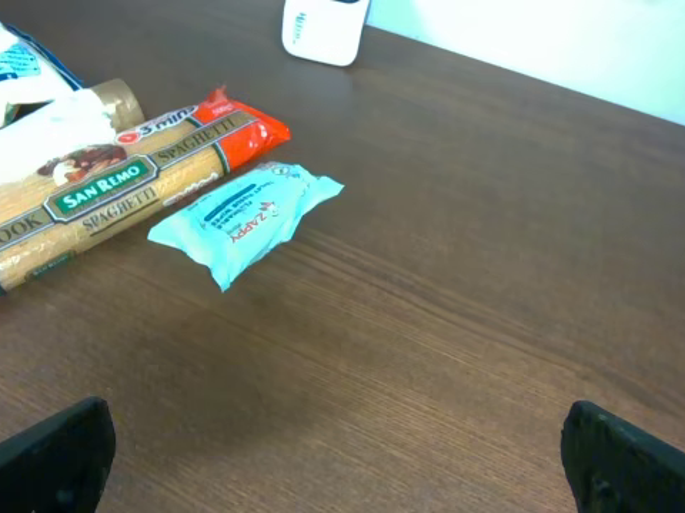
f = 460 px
> Give the range difference of the white scanner at pixel (326, 29) relative to the orange spaghetti pack at pixel (99, 185).
approximately 19.6 cm
> Estimate the distance from the camera to the teal packet at pixel (240, 215).
approximately 32.6 cm
> The surface at (127, 289) further away than the surface at (311, 441)?
yep
> Out of the surface at (601, 91) and the surface at (290, 86), which one is the farther away?
the surface at (601, 91)
> What's the length of the vector from the surface at (601, 91) to the surface at (290, 86)?
approximately 39.6 cm
> Now find how far the orange spaghetti pack at pixel (99, 185) is from the white scanner at pixel (326, 29).
approximately 32.5 cm
